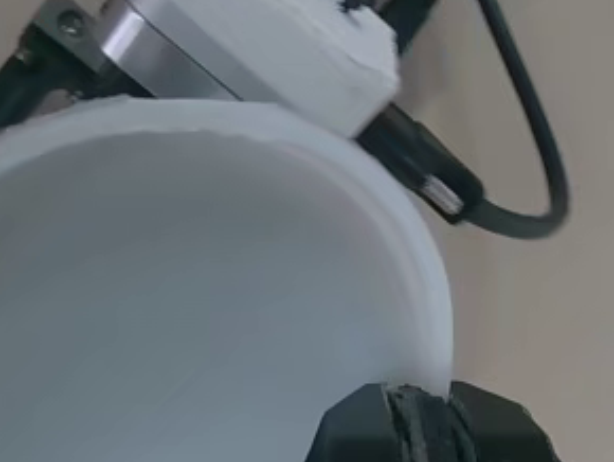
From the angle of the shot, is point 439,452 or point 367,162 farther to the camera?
point 367,162

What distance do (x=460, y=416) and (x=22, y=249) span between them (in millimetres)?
49

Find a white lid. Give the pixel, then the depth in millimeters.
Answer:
(92, 433), 98 millimeters

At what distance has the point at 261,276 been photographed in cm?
10.0

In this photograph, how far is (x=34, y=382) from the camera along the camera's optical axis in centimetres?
9.5

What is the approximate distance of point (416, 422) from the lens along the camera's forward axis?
0.076 meters

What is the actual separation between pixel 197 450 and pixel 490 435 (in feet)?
0.140

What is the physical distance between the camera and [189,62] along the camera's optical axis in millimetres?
102

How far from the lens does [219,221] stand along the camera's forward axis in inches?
3.81

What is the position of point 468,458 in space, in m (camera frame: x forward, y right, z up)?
(0.070, 0.014, -0.020)

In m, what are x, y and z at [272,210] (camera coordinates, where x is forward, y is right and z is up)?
(0.097, -0.004, 0.002)

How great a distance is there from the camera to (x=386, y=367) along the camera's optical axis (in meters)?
0.098

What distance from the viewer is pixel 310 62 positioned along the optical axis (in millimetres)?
104

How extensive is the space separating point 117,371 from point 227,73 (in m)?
0.038

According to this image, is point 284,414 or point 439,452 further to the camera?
point 284,414

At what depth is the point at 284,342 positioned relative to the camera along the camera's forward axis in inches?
3.99
